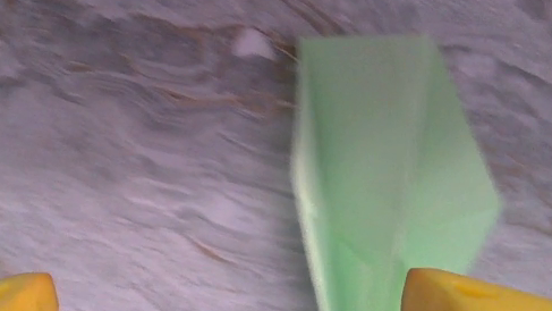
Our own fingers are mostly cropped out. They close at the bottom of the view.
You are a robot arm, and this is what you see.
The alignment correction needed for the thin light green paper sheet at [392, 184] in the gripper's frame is 0.088 meters right and 0.055 meters down.
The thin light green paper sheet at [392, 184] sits 0.167 meters from the gripper's fingertips.
